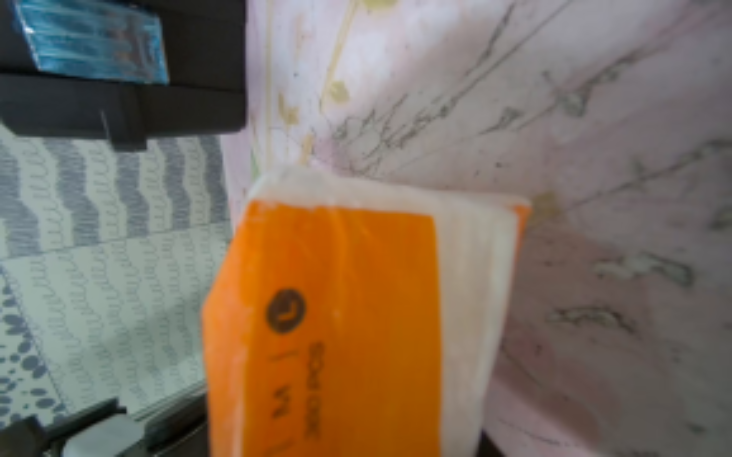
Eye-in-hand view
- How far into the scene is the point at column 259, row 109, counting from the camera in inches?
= 9.8
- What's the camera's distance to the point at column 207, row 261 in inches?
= 19.0
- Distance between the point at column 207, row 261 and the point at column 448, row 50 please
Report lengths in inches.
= 20.5
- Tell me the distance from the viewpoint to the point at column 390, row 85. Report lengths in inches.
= 4.7
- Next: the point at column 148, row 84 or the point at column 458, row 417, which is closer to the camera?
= point at column 458, row 417
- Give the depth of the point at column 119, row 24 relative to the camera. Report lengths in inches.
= 7.0
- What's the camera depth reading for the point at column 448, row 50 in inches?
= 3.8
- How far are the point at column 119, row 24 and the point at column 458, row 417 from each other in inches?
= 11.2
